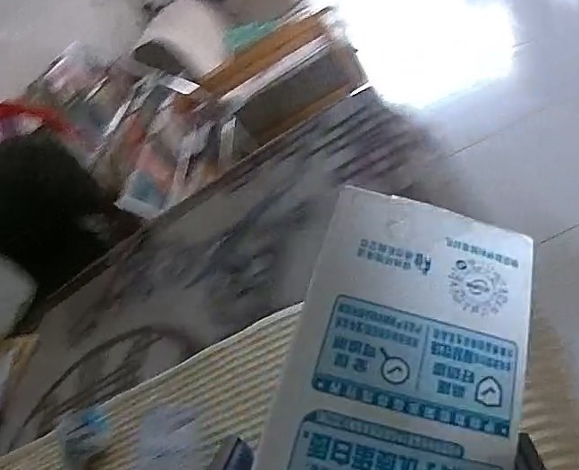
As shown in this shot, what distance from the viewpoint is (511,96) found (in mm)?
1914

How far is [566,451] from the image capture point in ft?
0.84

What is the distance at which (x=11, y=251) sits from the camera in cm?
95.6

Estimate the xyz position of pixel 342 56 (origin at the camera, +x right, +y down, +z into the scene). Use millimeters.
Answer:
(184, -680, 2016)

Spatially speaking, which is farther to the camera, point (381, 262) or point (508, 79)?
point (508, 79)

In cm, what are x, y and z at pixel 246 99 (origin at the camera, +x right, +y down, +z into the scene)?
(-17.6, -52.4, 209.3)

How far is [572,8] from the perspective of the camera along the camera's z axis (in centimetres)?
217.1

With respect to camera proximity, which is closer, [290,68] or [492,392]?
[492,392]

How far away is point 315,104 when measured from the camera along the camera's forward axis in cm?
212.9

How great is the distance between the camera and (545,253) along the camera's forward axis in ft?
4.26

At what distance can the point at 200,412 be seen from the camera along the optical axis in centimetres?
45.6

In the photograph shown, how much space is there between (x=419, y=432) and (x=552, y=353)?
0.874ft

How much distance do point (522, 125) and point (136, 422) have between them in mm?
1654

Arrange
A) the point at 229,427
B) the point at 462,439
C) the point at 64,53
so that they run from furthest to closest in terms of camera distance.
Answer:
1. the point at 64,53
2. the point at 229,427
3. the point at 462,439

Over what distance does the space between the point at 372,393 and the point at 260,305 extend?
0.42 m

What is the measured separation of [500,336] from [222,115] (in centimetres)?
193.9

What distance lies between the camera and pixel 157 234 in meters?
0.79

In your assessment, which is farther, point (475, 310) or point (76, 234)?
point (76, 234)

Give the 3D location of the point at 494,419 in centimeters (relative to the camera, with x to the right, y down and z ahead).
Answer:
(4.1, 3.7, 10.2)

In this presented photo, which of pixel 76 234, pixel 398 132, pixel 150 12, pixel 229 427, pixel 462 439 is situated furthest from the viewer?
pixel 150 12

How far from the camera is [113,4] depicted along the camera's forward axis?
2.52 m

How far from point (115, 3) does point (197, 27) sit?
1.657 ft

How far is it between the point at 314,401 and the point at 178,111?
1.85m
